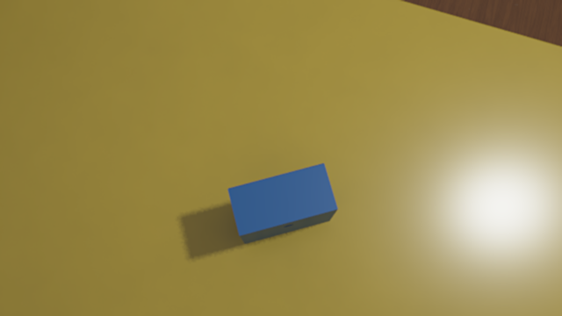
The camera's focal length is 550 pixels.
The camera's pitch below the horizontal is 76°.
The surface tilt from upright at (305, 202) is 90°.
